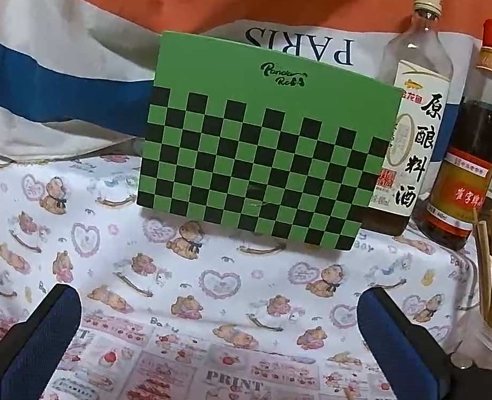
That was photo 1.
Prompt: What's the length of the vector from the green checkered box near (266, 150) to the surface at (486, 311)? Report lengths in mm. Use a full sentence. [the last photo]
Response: The distance of the green checkered box near (266, 150) from the surface at (486, 311) is about 277 mm.

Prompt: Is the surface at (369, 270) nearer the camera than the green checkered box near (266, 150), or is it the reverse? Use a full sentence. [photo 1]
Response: Measured from the camera, the closer of the surface at (369, 270) and the green checkered box near (266, 150) is the green checkered box near (266, 150).

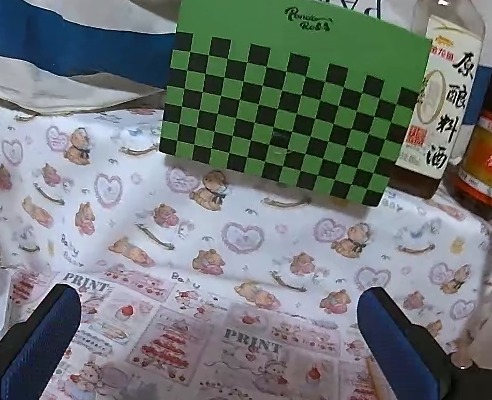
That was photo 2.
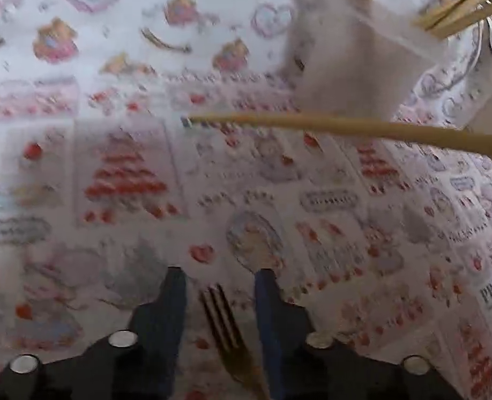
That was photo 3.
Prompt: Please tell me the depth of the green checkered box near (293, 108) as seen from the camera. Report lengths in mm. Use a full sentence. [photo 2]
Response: The photo places the green checkered box near (293, 108) at a depth of 214 mm.

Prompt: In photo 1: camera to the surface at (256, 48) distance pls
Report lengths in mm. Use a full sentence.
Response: The surface at (256, 48) has a depth from the camera of 200 mm.

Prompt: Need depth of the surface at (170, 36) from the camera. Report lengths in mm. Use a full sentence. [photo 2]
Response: The surface at (170, 36) sits 281 mm from the camera.

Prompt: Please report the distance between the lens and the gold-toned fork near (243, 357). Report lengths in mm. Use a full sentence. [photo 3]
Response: The depth of the gold-toned fork near (243, 357) is 121 mm.

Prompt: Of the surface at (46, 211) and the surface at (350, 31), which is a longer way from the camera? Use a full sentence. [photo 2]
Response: Depth comparison of the surface at (46, 211) and the surface at (350, 31): the farther is the surface at (46, 211).

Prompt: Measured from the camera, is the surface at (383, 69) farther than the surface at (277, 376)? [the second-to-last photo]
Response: No.

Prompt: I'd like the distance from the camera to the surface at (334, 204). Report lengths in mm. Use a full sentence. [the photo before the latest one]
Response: As far as I can tell, the surface at (334, 204) is 265 mm from the camera.

